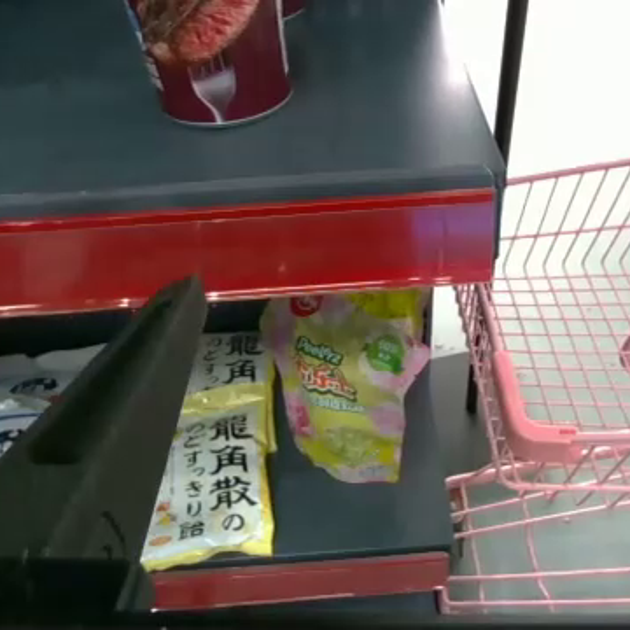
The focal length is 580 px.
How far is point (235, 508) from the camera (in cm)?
51.2
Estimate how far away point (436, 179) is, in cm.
22.6
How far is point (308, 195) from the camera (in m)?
0.219
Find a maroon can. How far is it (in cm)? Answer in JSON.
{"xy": [210, 41], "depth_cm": 22.9}
